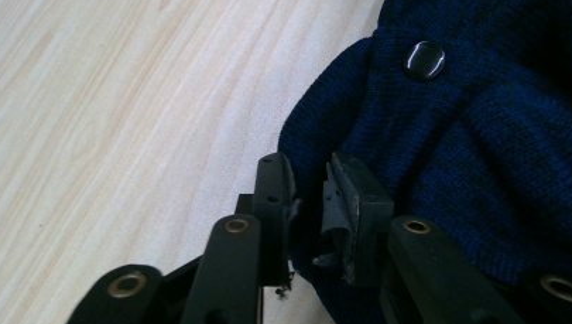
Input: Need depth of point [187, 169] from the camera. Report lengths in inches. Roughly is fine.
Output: 5 in.
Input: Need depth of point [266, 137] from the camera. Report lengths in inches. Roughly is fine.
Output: 5 in.
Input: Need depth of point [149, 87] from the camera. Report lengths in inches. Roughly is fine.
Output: 6 in.
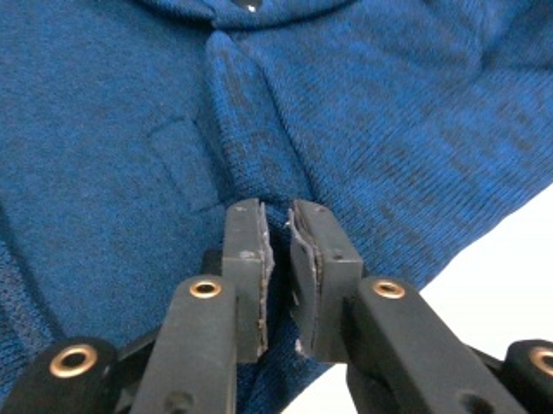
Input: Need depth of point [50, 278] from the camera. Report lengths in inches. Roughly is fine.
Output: 3 in.
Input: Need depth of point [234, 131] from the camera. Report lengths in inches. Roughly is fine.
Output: 4 in.
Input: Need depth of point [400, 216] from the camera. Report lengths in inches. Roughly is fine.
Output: 4 in.
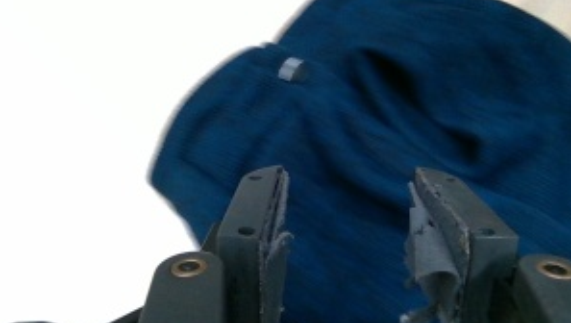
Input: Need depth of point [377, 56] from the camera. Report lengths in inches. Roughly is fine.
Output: 8 in.
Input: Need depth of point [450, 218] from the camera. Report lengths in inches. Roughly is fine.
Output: 3 in.
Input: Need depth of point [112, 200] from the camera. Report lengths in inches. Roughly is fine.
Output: 8 in.
